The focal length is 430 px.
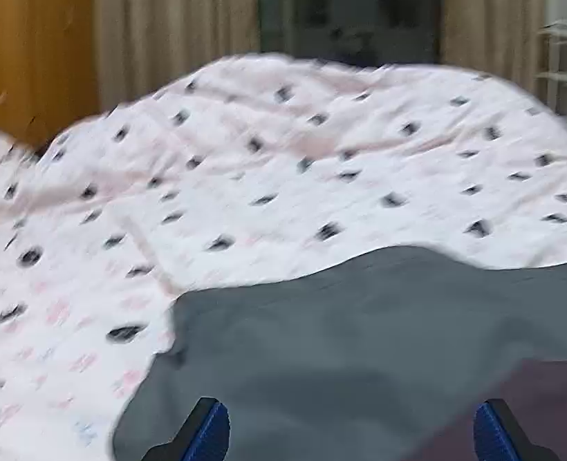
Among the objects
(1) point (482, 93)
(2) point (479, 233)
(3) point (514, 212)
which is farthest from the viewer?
(1) point (482, 93)

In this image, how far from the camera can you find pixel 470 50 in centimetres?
185.6

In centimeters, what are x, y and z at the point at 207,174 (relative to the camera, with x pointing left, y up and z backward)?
(13.4, 10.0, -73.7)

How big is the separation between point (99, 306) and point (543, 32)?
2196mm

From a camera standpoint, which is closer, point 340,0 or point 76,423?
point 76,423

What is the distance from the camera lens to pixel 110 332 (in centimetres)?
29.9

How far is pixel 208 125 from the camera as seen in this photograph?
0.811m

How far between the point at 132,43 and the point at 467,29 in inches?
64.92

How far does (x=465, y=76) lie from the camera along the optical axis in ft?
2.852

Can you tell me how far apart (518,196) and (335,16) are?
5.757ft

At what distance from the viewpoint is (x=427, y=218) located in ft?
1.500

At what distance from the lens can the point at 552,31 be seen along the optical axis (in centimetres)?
160.3

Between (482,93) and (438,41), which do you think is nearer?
(482,93)

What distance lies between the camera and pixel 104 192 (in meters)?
0.724

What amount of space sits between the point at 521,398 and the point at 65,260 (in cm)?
47.9

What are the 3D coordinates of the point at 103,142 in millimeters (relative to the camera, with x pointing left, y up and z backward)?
(354, 179, -767)

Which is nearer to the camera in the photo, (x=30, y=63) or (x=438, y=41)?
(x=30, y=63)

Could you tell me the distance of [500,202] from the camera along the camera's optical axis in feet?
1.654

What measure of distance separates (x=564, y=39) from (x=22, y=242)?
224.6 cm

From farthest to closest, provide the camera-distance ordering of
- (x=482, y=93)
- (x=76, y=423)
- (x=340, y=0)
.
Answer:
(x=340, y=0) > (x=482, y=93) > (x=76, y=423)

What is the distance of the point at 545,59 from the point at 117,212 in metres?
2.049

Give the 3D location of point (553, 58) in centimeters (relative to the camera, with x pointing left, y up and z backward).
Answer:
(-126.9, 91.4, -165.8)

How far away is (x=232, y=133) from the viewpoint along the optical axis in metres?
0.806
